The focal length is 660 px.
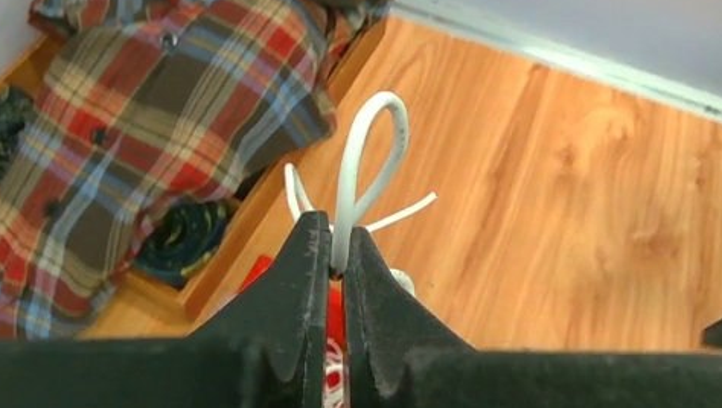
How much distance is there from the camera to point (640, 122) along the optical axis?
0.635 metres

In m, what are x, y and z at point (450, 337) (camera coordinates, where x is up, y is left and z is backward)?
(-0.017, -0.011, -0.085)

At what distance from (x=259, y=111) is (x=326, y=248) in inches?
13.42

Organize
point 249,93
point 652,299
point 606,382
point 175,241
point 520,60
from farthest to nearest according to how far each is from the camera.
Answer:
point 520,60 > point 652,299 > point 175,241 > point 249,93 > point 606,382

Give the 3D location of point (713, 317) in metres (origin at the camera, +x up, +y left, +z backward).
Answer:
(-0.091, -0.284, -0.545)

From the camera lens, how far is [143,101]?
1.475ft

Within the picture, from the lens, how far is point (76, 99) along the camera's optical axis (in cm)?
46.7

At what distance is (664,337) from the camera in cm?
53.6

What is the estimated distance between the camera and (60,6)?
1.666 ft

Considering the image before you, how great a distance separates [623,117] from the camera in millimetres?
637

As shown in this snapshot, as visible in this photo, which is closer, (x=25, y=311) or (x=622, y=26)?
(x=25, y=311)

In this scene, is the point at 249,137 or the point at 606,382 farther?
the point at 249,137

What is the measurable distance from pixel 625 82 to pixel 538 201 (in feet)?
0.706

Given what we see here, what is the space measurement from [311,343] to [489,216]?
1.662ft

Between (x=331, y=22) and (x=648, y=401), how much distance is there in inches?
21.45

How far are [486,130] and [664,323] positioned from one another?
0.222m

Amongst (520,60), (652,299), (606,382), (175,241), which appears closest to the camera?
(606,382)

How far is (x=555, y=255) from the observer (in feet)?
1.849

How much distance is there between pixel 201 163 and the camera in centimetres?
42.9

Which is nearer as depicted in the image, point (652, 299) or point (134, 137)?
point (134, 137)

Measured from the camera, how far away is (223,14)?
45.7 cm

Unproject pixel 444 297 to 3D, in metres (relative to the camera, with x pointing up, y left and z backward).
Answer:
(-0.074, -0.066, -0.540)

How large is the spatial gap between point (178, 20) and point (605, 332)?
1.330 ft
